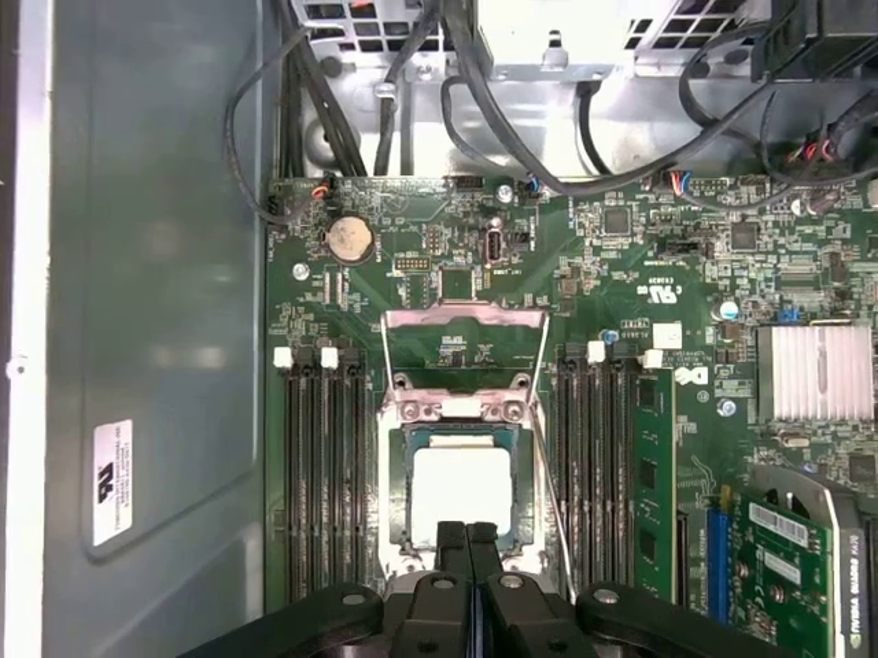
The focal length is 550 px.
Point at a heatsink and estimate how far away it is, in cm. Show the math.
Pixel: (815, 369)
Edges: (816, 326), (816, 420)
Size in pixels = 420 − 326 = 94 px
Actual size ≈ 4.1 cm
Depth = focal length × actual size / size in pixels = 550 × 4.1 / 94 = 24.0 cm
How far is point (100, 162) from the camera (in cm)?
13.6
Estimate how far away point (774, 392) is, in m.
0.235
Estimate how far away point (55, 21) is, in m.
0.107
